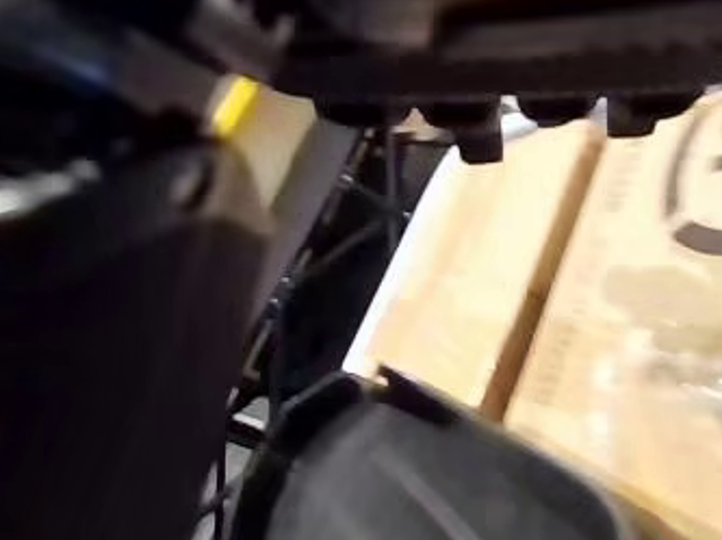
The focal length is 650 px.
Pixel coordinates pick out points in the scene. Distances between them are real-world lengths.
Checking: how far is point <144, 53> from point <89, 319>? 0.022 m.
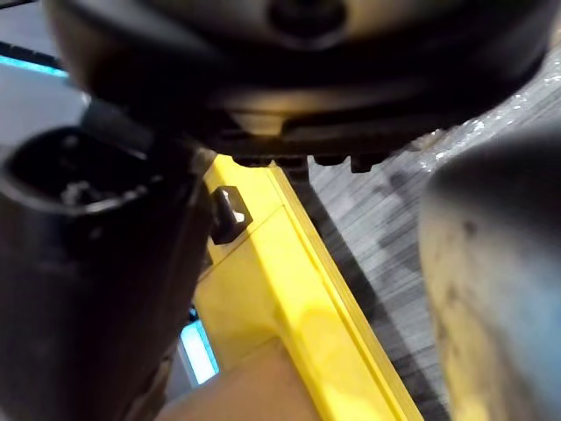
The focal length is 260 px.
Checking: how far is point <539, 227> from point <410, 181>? 0.632 m.
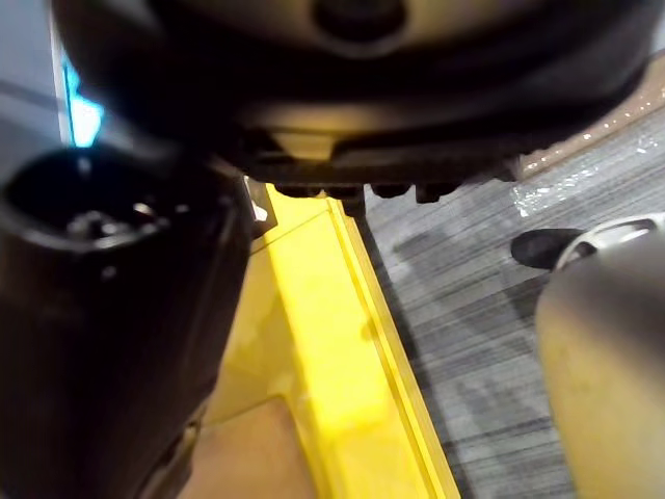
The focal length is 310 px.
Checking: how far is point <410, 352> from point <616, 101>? 0.657 m.
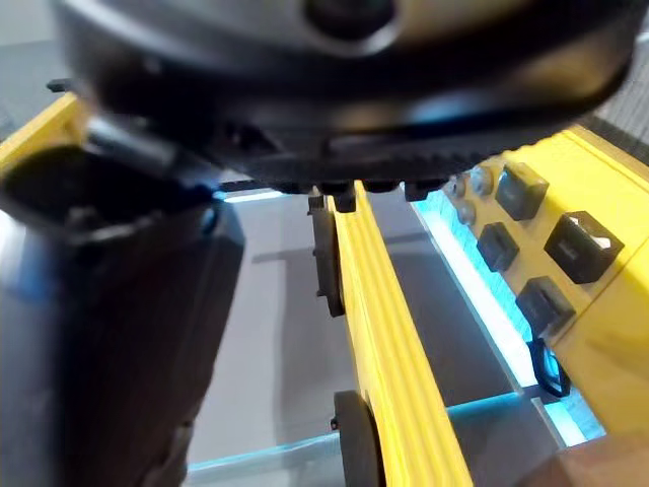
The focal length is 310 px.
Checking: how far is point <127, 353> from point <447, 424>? 0.261 m.
